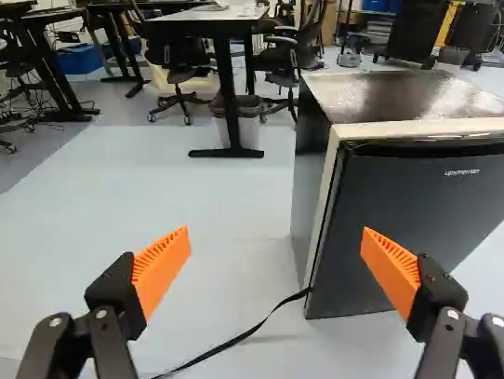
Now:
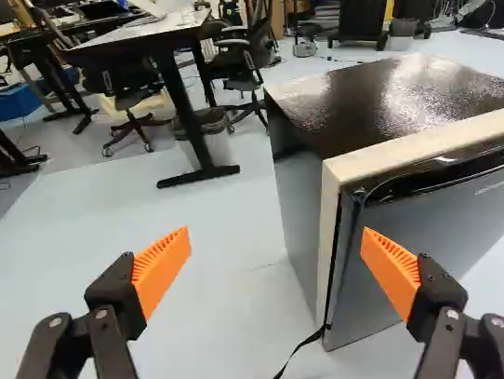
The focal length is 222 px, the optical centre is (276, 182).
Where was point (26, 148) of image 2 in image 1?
[83, 101]
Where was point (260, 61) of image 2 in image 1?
[303, 61]
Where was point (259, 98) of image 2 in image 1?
[295, 96]
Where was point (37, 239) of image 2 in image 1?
[80, 177]
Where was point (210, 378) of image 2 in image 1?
[202, 315]
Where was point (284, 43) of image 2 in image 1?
[330, 50]
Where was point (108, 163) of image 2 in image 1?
[150, 127]
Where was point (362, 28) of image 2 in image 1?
[410, 49]
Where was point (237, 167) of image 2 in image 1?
[262, 152]
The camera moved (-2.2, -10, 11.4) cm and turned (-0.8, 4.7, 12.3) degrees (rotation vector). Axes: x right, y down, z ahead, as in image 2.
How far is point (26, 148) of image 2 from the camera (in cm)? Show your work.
In image 1: (83, 101)
Lens distortion: too large to triangulate
Estimated depth ≈ 223.3 cm
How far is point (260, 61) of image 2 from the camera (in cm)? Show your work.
In image 1: (303, 61)
Lens distortion: small
Without the rotation = (303, 61) rotated by (0.8, -4.7, -12.3) degrees = (258, 56)
Parallax in y = 56 - 61 = -5 px, too small to triangulate
Estimated depth ≈ 163.4 cm
